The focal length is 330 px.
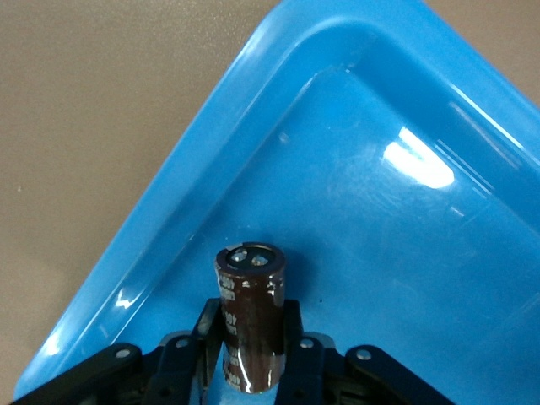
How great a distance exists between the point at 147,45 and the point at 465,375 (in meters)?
0.220

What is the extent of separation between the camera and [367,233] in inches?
5.88

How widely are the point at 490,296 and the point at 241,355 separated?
0.119 metres

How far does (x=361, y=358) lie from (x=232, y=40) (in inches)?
5.12

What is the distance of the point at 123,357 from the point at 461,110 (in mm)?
141

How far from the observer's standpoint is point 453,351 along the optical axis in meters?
0.163

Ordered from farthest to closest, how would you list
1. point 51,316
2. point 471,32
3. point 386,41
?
point 51,316 → point 471,32 → point 386,41

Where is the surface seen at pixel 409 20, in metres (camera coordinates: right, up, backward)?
(0.042, 0.057, -0.100)

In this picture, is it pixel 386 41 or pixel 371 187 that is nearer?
pixel 386 41

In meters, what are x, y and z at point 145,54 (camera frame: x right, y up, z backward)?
(-0.054, 0.065, -0.139)

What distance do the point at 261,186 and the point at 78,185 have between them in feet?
0.297

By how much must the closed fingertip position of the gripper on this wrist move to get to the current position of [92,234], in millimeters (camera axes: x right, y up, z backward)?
(-82, 48, -1)

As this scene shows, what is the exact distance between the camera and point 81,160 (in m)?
0.155

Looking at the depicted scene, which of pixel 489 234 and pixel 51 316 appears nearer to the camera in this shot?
pixel 489 234

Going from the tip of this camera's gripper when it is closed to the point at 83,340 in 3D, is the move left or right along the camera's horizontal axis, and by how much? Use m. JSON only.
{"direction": "left", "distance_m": 0.076}

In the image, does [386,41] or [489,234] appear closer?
[386,41]

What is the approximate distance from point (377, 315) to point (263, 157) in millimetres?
95

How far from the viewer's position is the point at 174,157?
11.8cm

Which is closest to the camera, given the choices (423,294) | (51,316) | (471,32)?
(471,32)

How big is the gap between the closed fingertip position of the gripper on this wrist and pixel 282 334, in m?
0.028

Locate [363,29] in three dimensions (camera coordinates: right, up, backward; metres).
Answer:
(0.029, 0.057, -0.104)

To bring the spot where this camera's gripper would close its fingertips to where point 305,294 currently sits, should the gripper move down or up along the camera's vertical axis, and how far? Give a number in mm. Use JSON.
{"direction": "up", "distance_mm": 19}

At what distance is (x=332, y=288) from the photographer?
15.9cm

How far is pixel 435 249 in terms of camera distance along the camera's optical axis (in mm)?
149

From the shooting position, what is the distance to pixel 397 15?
0.100 m

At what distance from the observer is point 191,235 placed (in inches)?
6.11

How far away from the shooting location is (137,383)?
0.106 m
